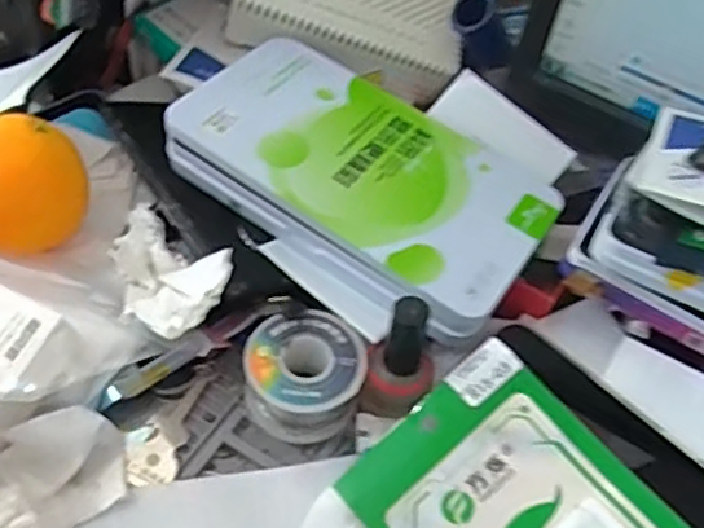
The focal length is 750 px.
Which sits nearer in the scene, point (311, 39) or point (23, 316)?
point (23, 316)

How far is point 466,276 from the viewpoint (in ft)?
1.159

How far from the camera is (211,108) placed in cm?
39.1

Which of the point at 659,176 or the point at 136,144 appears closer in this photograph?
the point at 659,176

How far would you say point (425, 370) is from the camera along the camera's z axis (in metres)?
0.350

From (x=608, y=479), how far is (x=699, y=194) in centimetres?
13.1

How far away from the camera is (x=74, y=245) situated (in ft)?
1.309

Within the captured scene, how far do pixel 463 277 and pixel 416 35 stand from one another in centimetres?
18.4

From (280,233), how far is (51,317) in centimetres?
11.6

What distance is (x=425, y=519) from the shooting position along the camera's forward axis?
1.051 feet

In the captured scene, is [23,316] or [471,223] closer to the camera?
[23,316]

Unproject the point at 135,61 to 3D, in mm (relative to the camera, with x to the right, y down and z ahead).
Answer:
(-143, -134, 498)

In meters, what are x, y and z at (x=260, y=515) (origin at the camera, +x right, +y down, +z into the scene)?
(-0.040, 0.110, 0.328)

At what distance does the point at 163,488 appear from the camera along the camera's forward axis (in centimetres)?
33.1

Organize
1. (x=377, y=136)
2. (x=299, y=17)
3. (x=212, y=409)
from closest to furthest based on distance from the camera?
(x=212, y=409)
(x=377, y=136)
(x=299, y=17)

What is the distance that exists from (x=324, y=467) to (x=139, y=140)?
0.671 ft

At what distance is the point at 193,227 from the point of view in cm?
38.3

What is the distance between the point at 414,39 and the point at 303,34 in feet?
0.225

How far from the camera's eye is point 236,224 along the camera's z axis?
393 millimetres

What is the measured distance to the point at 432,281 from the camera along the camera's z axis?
34.8cm

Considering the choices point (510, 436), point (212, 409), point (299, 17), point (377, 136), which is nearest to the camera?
point (510, 436)

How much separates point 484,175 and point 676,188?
0.095 m

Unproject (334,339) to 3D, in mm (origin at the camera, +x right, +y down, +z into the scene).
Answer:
(-8, 35, 351)
